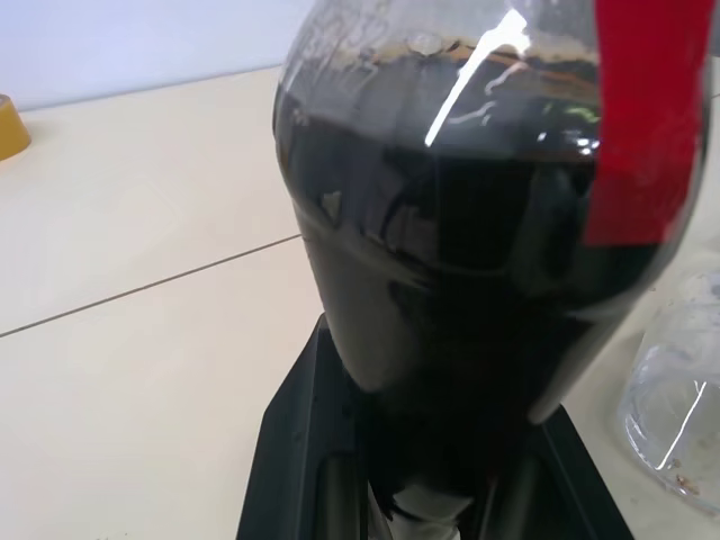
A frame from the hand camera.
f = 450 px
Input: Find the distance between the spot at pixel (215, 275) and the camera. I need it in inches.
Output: around 9.8 inches
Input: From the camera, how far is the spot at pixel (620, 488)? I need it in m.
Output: around 0.156 metres
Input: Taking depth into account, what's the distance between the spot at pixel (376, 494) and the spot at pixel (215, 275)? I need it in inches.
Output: around 7.9 inches
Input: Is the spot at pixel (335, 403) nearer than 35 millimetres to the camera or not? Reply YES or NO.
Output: NO
